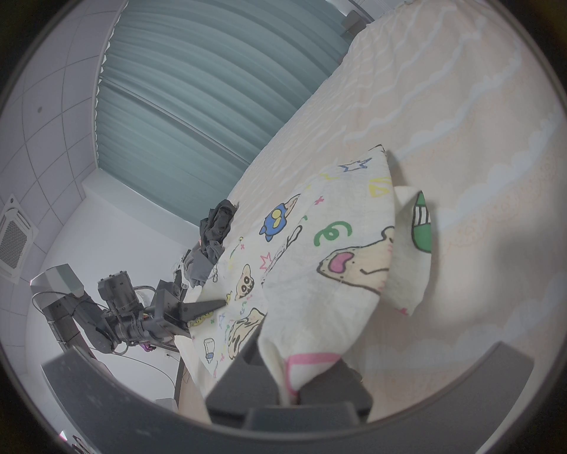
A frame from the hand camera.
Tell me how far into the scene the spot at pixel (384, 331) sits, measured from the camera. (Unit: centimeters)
about 6.5 centimeters
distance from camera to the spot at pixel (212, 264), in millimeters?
about 433 millimeters
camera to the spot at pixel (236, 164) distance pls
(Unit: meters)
about 1.616 meters
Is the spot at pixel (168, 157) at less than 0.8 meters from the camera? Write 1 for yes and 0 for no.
0
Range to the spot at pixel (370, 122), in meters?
about 0.168 meters
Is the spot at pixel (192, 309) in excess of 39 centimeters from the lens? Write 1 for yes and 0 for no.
0
